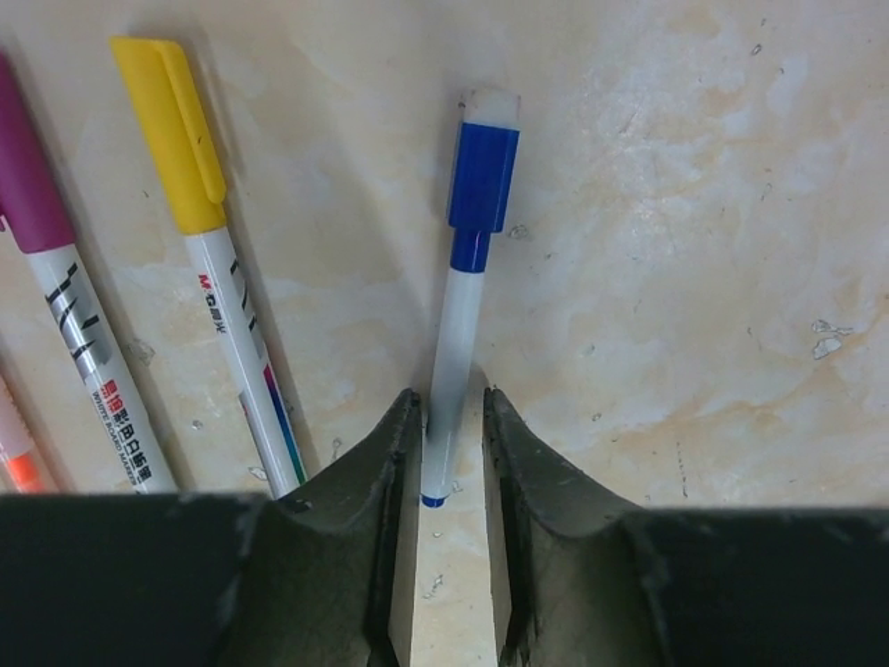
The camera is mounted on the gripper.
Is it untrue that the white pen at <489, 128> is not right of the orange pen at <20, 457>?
yes
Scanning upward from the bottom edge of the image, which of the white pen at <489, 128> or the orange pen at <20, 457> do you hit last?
the white pen
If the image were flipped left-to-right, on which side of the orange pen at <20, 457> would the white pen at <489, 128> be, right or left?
left
